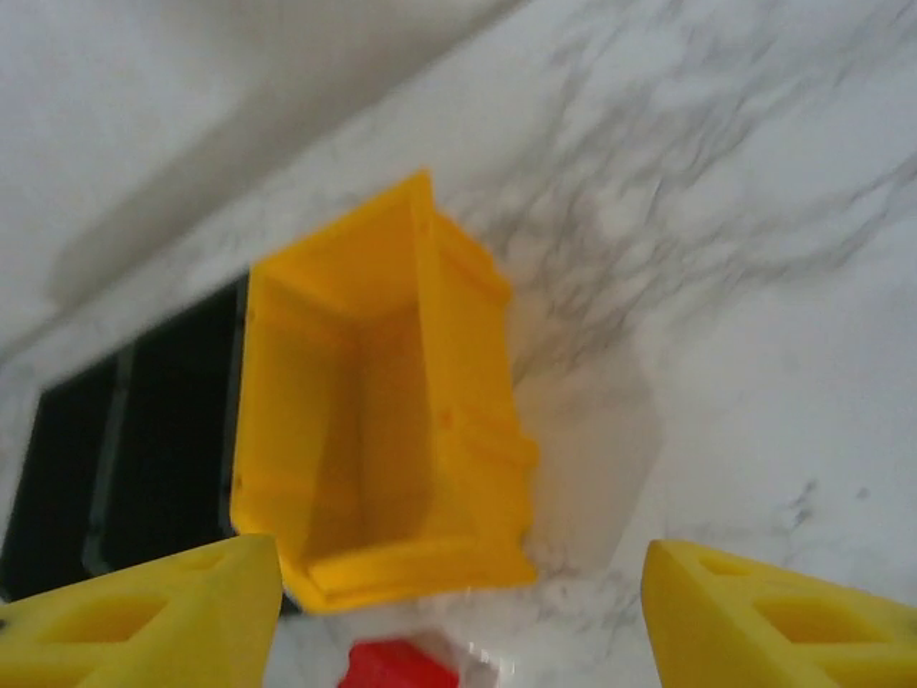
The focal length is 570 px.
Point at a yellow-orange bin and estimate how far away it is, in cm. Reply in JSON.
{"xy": [373, 416], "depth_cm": 32.6}
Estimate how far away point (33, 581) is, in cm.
36.8
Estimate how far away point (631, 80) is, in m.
0.308
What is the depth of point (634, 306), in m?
0.264
